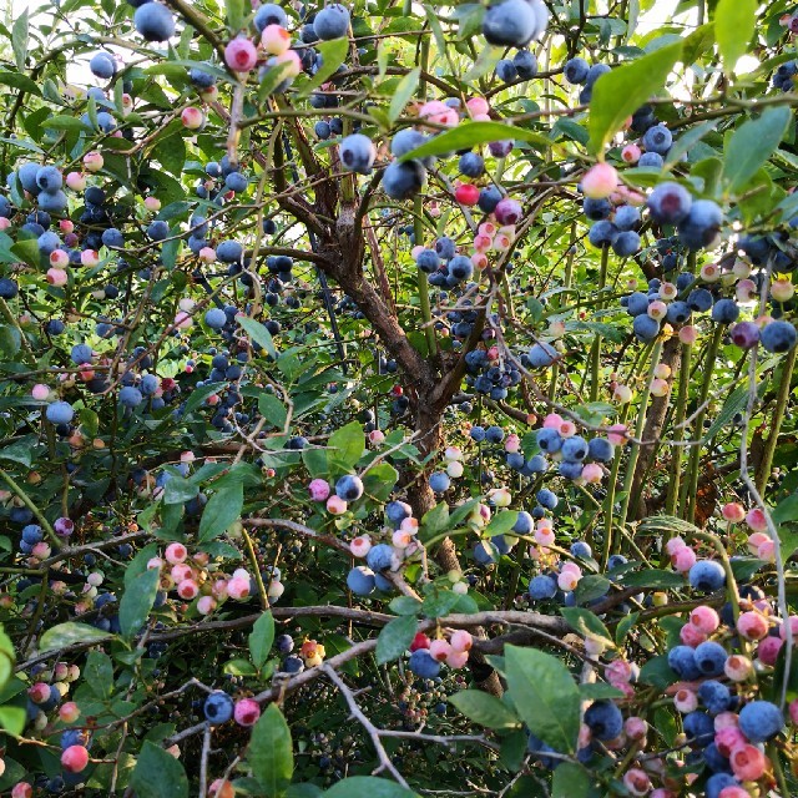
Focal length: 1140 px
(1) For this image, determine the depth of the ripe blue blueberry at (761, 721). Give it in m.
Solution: 0.41 meters, roughly.
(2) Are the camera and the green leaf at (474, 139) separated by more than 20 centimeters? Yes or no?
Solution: Yes
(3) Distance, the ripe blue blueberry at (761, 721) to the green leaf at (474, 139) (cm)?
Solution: I get 23 centimeters.
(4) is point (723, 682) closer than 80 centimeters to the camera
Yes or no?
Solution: Yes
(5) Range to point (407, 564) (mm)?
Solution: Roughly 539 millimeters from the viewpoint.
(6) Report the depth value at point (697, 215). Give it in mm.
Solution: Around 380 millimeters.
